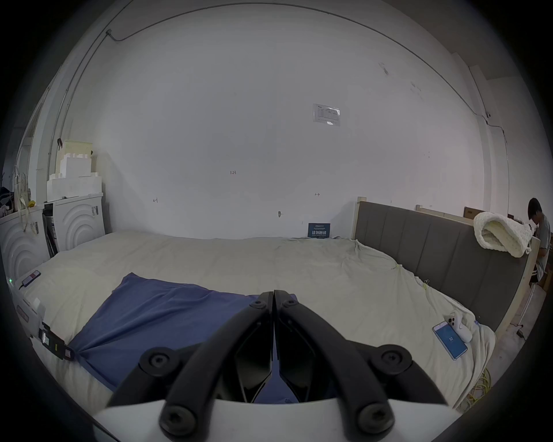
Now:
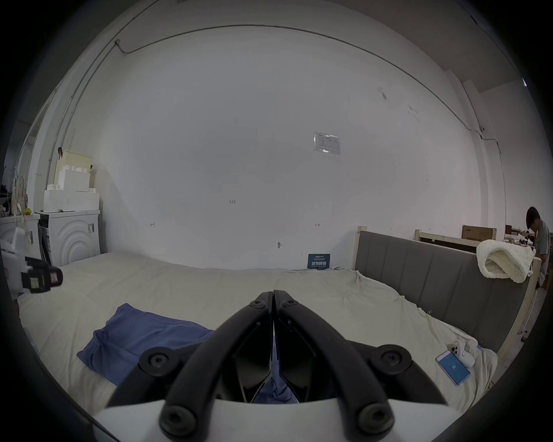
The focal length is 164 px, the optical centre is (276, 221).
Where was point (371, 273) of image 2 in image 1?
[370, 242]
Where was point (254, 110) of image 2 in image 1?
[253, 84]
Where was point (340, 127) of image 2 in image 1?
[340, 100]
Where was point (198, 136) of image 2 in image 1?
[197, 112]
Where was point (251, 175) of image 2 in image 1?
[251, 147]
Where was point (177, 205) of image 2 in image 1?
[179, 178]
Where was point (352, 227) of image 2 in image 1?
[352, 197]
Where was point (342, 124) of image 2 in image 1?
[341, 97]
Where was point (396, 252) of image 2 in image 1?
[394, 221]
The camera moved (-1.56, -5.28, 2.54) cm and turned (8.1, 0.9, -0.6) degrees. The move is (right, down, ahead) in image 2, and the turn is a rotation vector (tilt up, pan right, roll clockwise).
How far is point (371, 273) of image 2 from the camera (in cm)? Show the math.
Match in image 1: (370, 242)
Lens distortion: too large to triangulate
Depth by eye ≈ 89.3 cm
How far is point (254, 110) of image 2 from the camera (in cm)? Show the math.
Match in image 1: (253, 84)
Lens distortion: too large to triangulate
Depth by eye ≈ 106.3 cm
